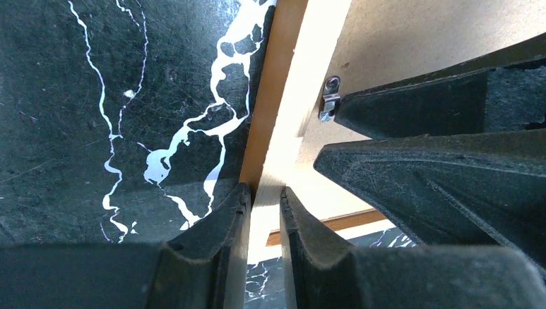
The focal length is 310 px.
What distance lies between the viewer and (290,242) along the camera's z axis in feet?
0.261

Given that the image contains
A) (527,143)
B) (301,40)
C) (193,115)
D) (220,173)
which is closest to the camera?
(527,143)

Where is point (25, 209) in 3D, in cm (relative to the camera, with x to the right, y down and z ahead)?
(-10.2, 2.3, 12.3)

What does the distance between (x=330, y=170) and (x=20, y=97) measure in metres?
0.104

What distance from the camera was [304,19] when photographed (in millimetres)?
92

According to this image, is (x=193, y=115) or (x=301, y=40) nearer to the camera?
(x=301, y=40)

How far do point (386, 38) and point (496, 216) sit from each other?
0.247 feet

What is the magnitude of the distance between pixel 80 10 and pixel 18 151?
57 mm

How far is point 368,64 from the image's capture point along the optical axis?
0.126 metres

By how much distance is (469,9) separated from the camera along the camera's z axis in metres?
0.126

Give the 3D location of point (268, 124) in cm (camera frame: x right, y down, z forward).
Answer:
(-0.2, -1.2, 12.1)

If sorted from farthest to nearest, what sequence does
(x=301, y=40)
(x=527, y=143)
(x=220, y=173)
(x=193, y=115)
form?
(x=220, y=173)
(x=193, y=115)
(x=301, y=40)
(x=527, y=143)

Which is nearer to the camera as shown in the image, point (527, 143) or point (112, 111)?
point (527, 143)

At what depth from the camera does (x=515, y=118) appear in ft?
0.344

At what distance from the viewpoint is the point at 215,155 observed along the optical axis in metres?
0.142

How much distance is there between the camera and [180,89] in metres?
0.113

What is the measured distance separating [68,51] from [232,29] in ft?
0.169

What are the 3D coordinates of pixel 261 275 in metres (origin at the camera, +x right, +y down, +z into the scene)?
(-0.009, 0.100, 0.251)

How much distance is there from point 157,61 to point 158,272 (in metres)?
0.087

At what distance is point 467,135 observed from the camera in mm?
83

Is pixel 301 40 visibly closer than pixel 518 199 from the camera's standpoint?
No

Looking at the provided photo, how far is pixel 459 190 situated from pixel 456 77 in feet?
0.139

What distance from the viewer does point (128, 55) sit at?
0.098 meters
